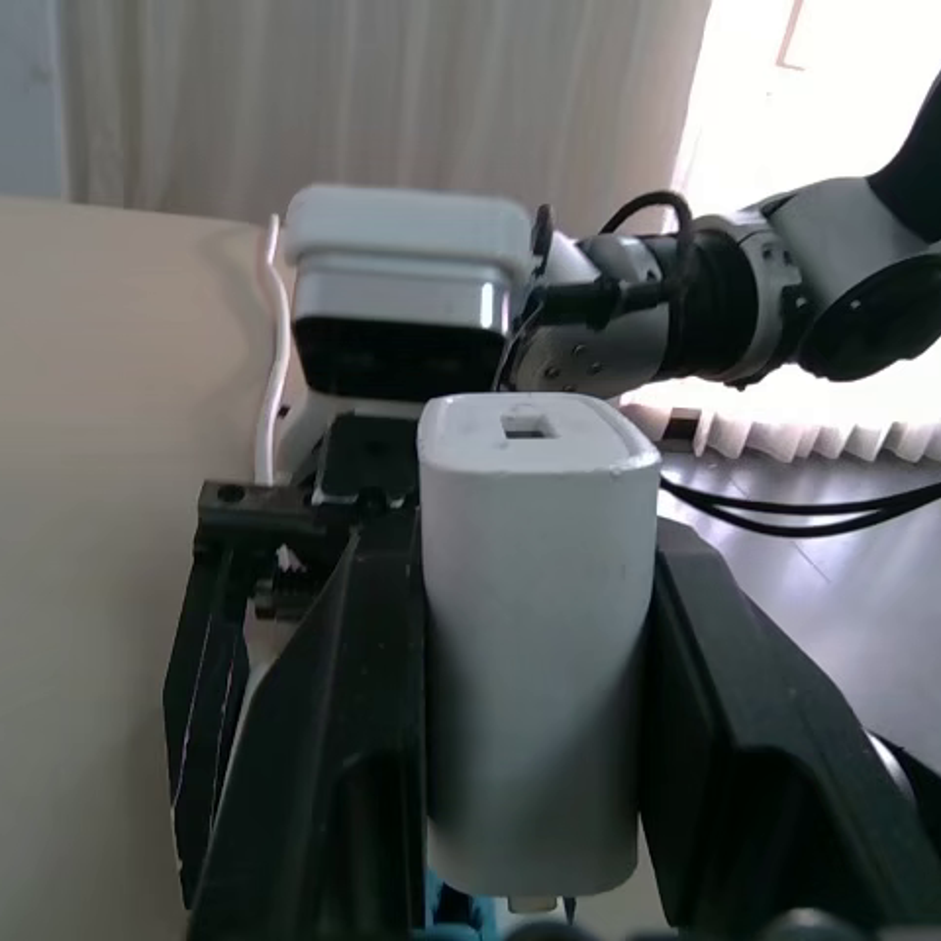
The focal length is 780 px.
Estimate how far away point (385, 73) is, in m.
1.30
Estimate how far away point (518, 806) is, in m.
0.07
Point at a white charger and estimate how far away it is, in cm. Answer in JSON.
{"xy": [530, 647], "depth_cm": 7.0}
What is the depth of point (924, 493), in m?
0.29
